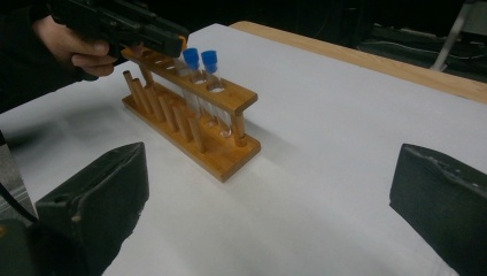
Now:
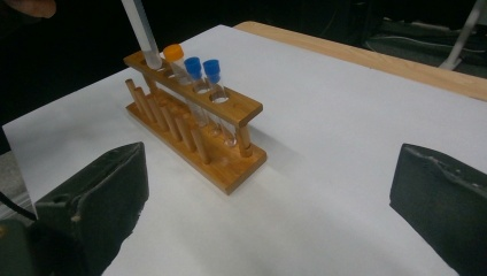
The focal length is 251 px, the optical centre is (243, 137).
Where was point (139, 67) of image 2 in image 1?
[137, 59]
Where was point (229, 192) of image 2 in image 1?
[224, 180]
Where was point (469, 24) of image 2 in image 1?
[454, 31]
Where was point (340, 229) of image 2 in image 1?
[330, 213]
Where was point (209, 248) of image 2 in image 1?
[205, 232]
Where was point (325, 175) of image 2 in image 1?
[317, 164]
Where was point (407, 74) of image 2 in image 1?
[395, 73]
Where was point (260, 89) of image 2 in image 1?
[254, 84]
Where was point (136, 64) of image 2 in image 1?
[133, 57]
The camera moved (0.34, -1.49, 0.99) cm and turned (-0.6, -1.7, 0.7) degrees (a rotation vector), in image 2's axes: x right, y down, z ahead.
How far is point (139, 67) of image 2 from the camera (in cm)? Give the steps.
In image 1: (137, 59)
Lens distortion: small
With the camera's turn undone = (137, 59) rotated by (0.6, 1.7, -0.7) degrees = (144, 58)
Parallax in y = 58 - 67 = -9 px, too small to triangulate
Estimated depth ≈ 33.9 cm
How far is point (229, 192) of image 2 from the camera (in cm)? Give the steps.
In image 1: (224, 180)
Lens distortion: small
With the camera's turn undone = (224, 180) rotated by (0.6, 1.7, -0.7) degrees = (232, 177)
Parallax in y = 177 - 192 = -15 px
Pixels from centre = 177 - 137 = 40 px
Depth = (focal length * move down - pixels from centre * move ahead) / parallax = (251 * (-1.49) - 40 * 0.99) / (-15) = (-373.99 - 39.6) / (-15) = -413.59 / (-15) = 27.6 cm
